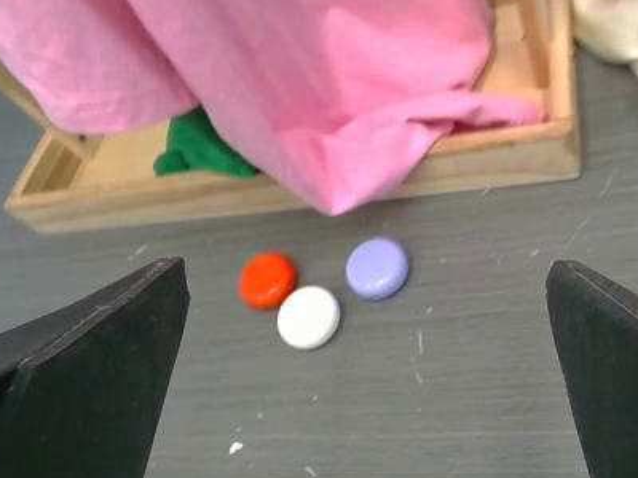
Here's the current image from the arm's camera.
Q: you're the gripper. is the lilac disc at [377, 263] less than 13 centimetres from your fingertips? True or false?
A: False
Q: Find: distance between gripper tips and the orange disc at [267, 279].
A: 366 millimetres
